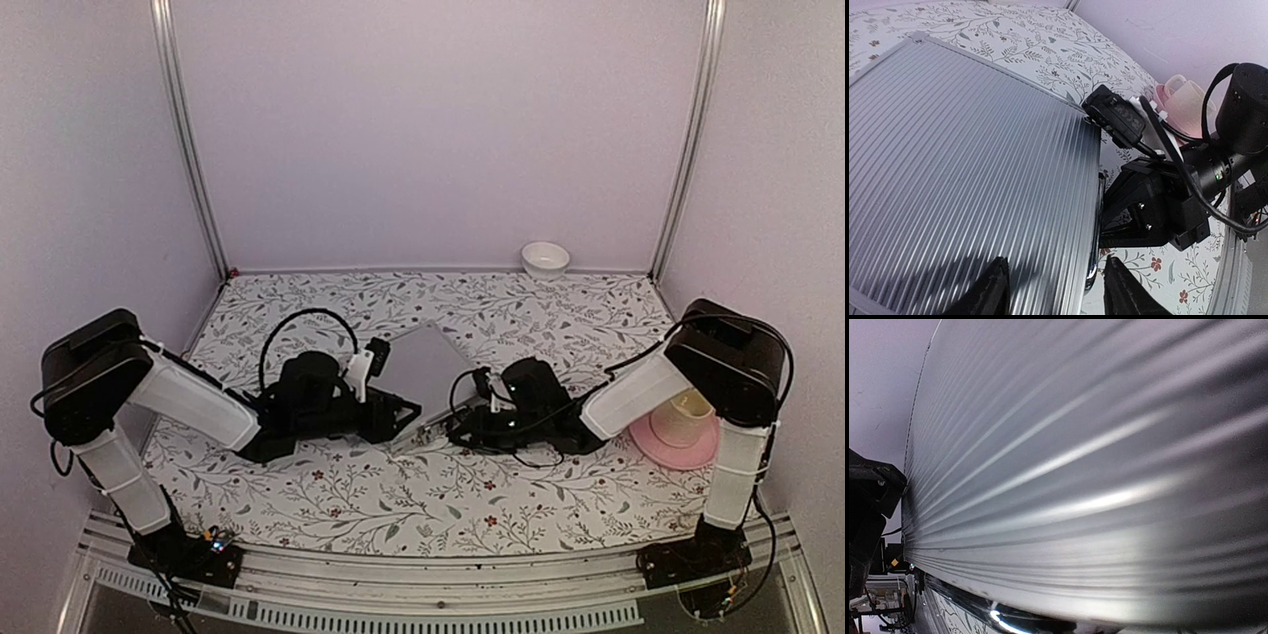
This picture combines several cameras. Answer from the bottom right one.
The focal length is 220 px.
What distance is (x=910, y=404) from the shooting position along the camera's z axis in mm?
506

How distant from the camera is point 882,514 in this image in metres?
0.14

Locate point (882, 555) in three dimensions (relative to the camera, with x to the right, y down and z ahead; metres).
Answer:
(-0.375, 0.169, 0.347)

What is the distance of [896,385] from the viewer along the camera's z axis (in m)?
0.46

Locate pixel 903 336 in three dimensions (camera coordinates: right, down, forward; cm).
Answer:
(-42.7, -37.8, 42.5)

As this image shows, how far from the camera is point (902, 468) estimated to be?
1.760 ft

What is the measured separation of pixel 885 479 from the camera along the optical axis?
0.10m

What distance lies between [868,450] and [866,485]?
1.751ft

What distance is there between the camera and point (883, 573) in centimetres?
33.4

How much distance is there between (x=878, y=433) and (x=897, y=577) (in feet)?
1.59

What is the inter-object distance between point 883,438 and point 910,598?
517 millimetres

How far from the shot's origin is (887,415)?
46.9cm

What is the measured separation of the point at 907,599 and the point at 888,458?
1.658ft

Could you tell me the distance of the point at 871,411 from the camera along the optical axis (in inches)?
17.11

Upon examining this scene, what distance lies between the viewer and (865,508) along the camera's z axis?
12.5cm

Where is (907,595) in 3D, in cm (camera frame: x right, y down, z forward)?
(-54.9, 42.9, 59.3)
